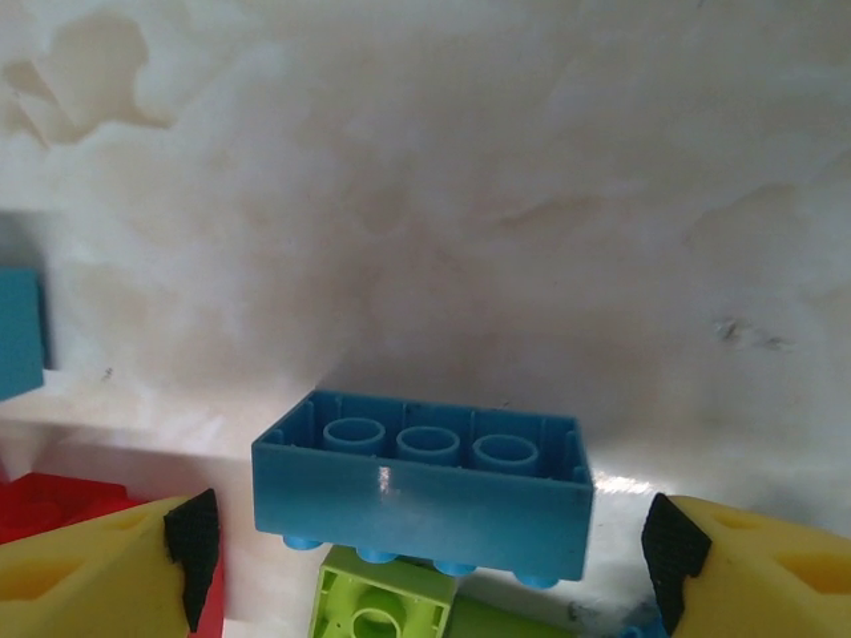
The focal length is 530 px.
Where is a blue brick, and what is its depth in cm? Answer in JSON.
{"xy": [456, 505], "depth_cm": 9.6}
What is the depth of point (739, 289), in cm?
10.7
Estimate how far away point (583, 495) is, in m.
0.091
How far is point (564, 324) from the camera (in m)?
0.115
